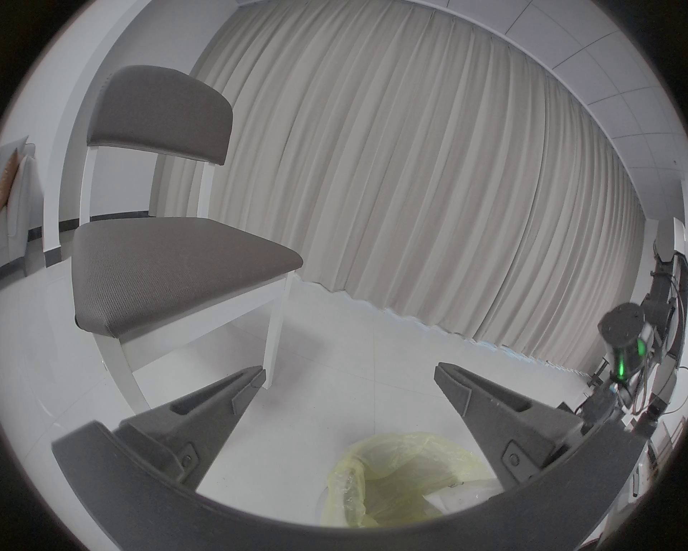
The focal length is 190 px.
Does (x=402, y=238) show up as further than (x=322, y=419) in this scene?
Yes

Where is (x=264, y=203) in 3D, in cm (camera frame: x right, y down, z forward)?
(-61.4, -56.4, 132.1)

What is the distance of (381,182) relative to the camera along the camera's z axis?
47.23 inches

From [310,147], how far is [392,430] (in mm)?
1622

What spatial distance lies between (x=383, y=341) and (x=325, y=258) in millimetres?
715

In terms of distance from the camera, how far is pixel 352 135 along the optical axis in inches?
42.27

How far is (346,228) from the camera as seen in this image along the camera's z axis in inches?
49.30

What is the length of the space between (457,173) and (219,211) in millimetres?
1858

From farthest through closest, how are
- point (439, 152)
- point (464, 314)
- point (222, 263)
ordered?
point (464, 314) > point (439, 152) > point (222, 263)

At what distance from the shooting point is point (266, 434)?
0.380 m

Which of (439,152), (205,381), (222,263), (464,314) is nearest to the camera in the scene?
(222,263)

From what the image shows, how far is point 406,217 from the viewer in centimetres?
119.7

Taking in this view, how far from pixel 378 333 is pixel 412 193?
94.3 cm

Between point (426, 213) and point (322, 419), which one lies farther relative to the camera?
point (426, 213)

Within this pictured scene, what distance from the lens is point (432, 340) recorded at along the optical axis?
1.185 meters

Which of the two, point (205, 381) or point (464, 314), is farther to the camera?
point (464, 314)

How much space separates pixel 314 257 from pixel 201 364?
0.996 m

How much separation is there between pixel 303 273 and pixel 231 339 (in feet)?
2.647

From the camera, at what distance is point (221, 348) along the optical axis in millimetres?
585

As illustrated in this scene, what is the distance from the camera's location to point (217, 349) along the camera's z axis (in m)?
0.572

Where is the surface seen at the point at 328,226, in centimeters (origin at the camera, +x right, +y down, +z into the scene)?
(-10.6, -35.2, 128.9)

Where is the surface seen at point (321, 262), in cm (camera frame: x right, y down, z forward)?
(-16.7, -10.8, 137.3)

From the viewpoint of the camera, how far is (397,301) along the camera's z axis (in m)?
1.373
